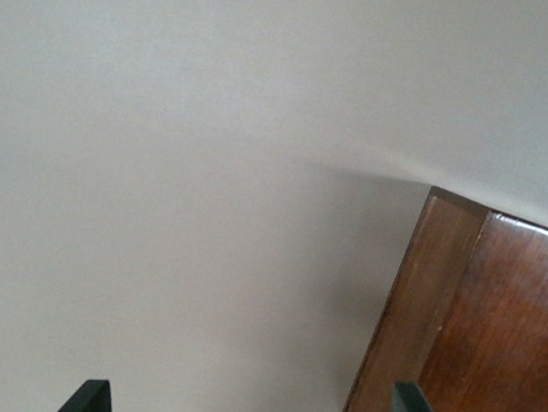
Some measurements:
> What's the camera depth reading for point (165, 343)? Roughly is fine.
67 centimeters.
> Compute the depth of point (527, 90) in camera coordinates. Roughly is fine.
58 centimeters.
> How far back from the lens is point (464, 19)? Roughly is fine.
58 centimeters.
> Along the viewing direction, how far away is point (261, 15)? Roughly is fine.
60 centimeters.
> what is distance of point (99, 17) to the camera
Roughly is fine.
62 centimeters.
